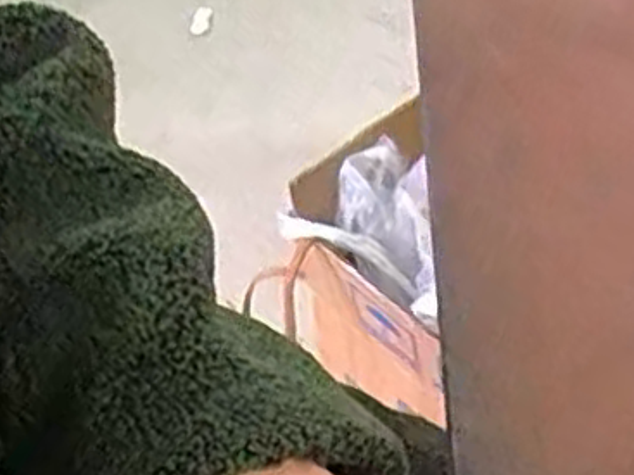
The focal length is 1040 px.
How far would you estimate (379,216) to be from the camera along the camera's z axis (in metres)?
0.998

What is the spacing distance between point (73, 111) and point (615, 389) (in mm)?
205

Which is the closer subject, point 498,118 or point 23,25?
point 23,25

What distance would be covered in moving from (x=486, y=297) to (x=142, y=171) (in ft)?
0.440

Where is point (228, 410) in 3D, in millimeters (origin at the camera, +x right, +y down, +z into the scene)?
(-22, 44, 267)

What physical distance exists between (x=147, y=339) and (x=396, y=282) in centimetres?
68.2

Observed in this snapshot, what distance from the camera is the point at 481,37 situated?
49.1 cm

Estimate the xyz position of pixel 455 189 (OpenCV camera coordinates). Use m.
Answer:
(0.057, -0.020, 0.425)

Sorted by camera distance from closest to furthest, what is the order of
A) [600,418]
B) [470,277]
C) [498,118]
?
[600,418], [470,277], [498,118]

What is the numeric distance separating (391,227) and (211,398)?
2.416 feet

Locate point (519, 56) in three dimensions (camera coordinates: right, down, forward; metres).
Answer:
(0.094, -0.084, 0.483)

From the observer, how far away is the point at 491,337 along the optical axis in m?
0.380

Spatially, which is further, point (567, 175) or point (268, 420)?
point (567, 175)

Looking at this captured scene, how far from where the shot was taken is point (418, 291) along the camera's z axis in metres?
0.932

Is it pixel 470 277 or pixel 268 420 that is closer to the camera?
pixel 268 420

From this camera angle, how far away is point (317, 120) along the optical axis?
5.335 feet

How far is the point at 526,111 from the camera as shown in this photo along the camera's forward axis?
456mm

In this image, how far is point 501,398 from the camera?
36.3cm

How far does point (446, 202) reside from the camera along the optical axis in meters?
0.421

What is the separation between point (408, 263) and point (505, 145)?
1.763 feet

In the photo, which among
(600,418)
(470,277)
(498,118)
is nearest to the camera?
(600,418)

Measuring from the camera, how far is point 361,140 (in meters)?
1.036

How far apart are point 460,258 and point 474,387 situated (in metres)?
0.058
